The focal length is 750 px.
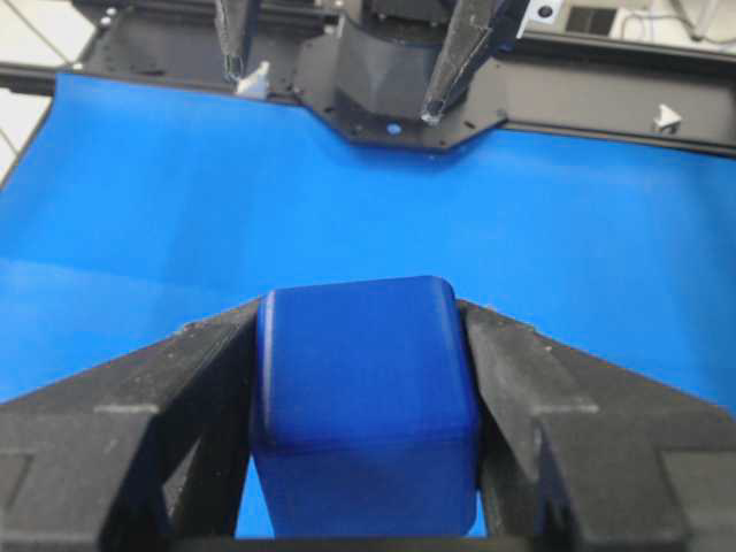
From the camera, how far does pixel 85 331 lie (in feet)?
1.645

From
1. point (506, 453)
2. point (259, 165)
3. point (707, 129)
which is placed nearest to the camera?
point (506, 453)

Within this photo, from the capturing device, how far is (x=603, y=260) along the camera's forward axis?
589 mm

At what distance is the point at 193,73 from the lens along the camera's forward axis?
28.36 inches

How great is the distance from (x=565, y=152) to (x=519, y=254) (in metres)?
0.133

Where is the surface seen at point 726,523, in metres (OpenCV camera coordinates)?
(0.038, 0.025, 0.078)

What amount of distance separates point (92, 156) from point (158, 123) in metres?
0.066

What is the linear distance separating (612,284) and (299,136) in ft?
0.950

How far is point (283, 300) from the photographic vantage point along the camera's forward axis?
0.507ft

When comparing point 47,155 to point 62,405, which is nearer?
point 62,405

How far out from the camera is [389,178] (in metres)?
0.631

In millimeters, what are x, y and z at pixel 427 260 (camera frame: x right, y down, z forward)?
(49, -20, 579)

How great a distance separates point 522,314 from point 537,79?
0.957 ft

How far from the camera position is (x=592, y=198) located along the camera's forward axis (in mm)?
631

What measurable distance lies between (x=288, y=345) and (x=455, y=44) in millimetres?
134

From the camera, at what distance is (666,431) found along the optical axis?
0.085 m

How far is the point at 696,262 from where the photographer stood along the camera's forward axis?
1.947 feet

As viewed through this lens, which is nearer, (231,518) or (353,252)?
(231,518)

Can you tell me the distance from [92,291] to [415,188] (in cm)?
26.9

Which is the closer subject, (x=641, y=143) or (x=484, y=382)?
(x=484, y=382)

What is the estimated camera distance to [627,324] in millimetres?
552

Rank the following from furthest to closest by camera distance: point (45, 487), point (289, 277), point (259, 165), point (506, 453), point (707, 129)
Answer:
point (707, 129) → point (259, 165) → point (289, 277) → point (506, 453) → point (45, 487)

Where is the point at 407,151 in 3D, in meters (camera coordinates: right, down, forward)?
(0.038, -0.117, 0.651)
